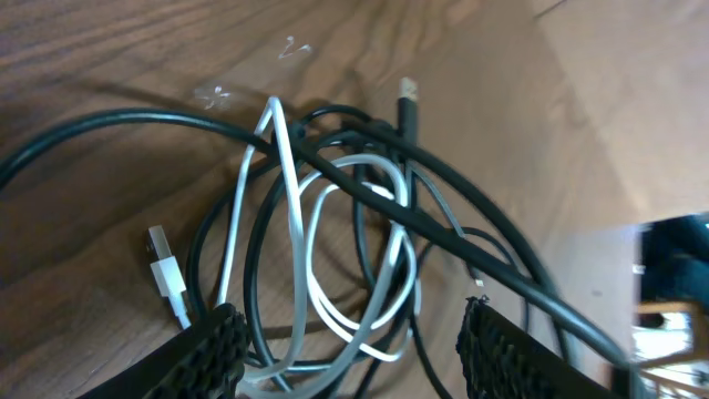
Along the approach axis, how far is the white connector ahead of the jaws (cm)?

3.6 centimeters

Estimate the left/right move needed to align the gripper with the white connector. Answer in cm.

left 6.9 centimeters

